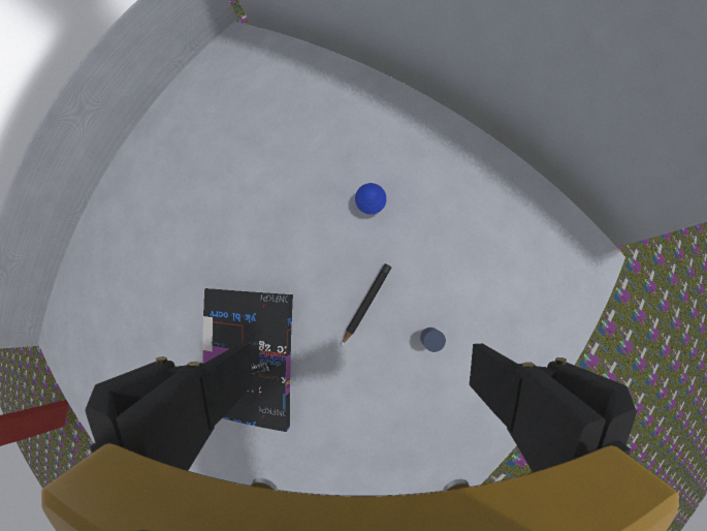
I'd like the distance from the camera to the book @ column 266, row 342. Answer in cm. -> Roughly 35.5 cm from the viewpoint.
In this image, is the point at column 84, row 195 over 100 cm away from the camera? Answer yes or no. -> no
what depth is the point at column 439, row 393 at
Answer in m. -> Depth: 0.344 m.
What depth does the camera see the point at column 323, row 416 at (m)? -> The camera is 0.354 m from the point at column 323, row 416.
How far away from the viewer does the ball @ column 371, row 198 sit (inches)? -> Around 13.4 in.
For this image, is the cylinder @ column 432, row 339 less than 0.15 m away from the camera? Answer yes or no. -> no
